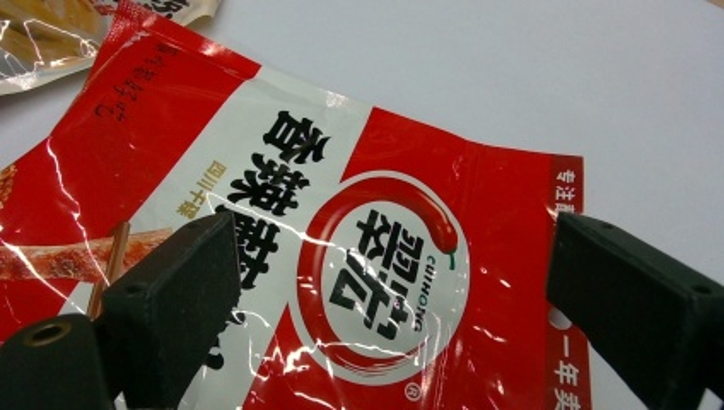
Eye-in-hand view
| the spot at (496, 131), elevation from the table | 0.0 inches. |
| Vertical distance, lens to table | 5.2 inches. |
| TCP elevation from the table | 1.3 inches. |
